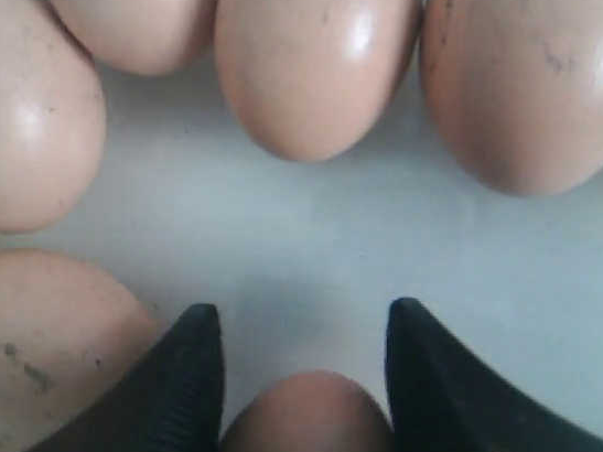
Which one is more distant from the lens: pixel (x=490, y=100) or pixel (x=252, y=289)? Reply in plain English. The farther one is pixel (x=252, y=289).
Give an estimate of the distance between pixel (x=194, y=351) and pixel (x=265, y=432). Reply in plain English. Looks like 19 mm.
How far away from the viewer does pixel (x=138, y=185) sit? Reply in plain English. Somewhere near 154 mm.
